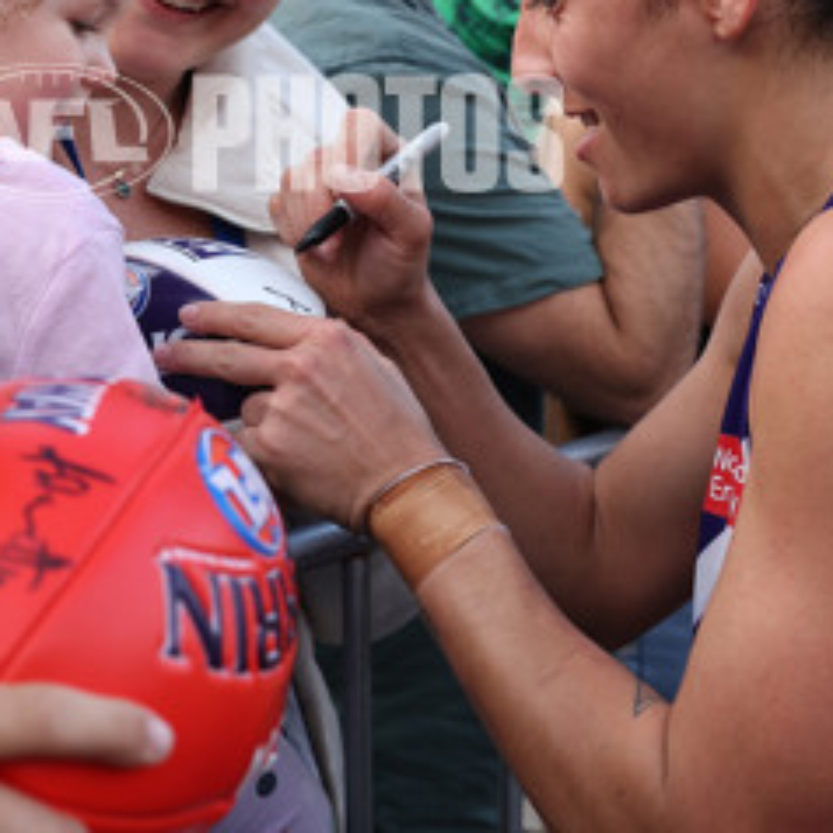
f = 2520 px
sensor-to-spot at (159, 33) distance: 1430 millimeters
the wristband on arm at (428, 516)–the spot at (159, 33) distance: 375 millimeters
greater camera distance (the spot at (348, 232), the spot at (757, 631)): the spot at (348, 232)
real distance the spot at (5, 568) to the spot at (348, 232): 480 millimeters
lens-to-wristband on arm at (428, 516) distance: 1170 millimeters
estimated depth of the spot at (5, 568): 880 millimeters
